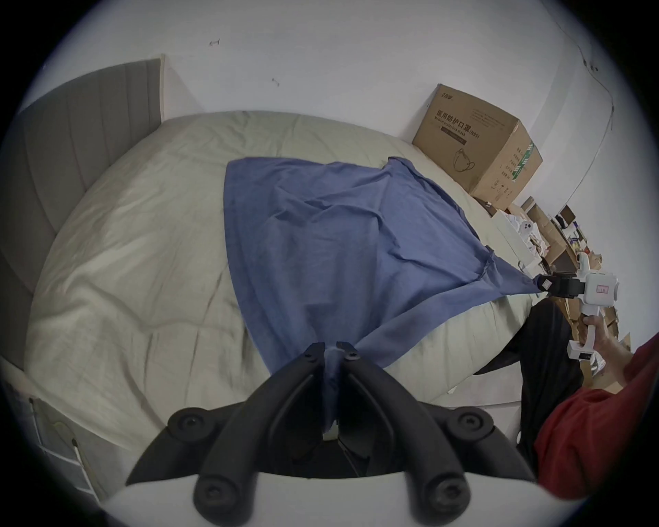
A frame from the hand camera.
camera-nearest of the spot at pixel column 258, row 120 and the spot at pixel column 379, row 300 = The spot at pixel column 379, row 300
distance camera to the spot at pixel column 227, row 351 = 16 centimetres
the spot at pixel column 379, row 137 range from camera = 87 centimetres
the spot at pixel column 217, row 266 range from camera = 22 centimetres
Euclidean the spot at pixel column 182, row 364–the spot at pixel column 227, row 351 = 5 centimetres
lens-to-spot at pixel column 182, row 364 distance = 14 centimetres
